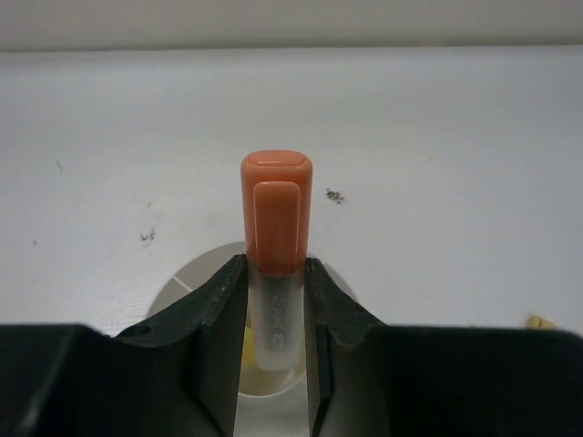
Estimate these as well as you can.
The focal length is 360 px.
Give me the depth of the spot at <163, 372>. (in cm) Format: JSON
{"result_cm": 5.0}
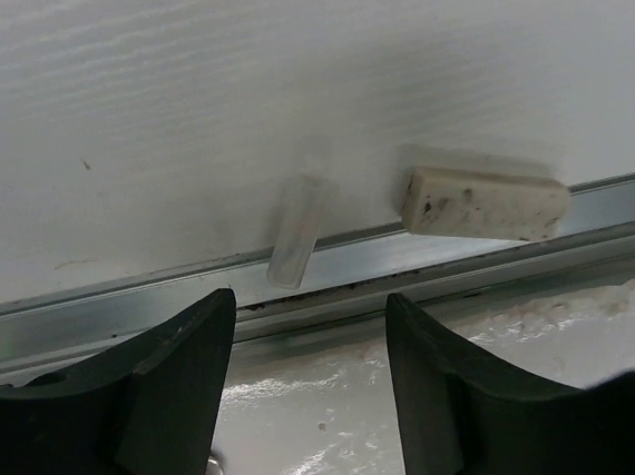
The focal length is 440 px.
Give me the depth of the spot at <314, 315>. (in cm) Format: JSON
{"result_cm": 18.0}
